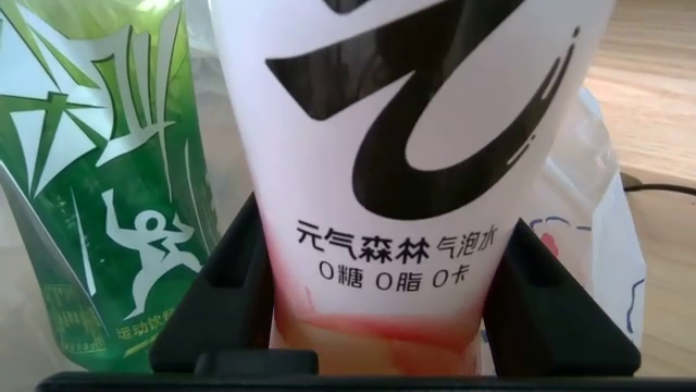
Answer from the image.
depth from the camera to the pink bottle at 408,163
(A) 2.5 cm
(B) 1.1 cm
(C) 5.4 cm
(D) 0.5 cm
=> (C) 5.4 cm
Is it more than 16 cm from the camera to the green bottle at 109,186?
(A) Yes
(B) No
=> (B) No
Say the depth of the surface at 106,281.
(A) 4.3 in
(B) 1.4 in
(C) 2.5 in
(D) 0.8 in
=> (A) 4.3 in
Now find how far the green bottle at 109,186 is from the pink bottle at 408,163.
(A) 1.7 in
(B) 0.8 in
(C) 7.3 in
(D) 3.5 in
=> (D) 3.5 in
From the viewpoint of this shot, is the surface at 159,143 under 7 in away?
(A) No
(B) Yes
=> (B) Yes
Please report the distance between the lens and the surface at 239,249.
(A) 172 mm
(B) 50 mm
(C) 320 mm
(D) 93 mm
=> (D) 93 mm
